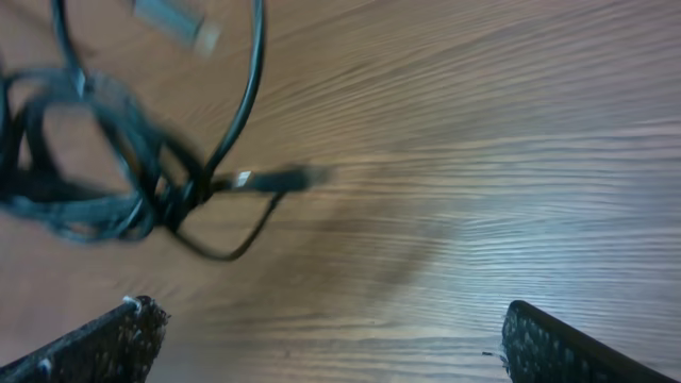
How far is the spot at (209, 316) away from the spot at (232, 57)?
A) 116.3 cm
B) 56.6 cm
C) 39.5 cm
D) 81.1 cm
C
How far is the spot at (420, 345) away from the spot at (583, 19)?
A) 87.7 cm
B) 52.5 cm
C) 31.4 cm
C
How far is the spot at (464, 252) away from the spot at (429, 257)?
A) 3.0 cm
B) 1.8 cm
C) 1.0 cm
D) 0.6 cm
A
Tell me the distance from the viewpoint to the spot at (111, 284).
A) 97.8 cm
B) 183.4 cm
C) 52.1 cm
C
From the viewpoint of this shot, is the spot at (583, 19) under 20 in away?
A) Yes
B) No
A
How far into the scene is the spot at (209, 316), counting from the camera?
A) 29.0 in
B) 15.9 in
B
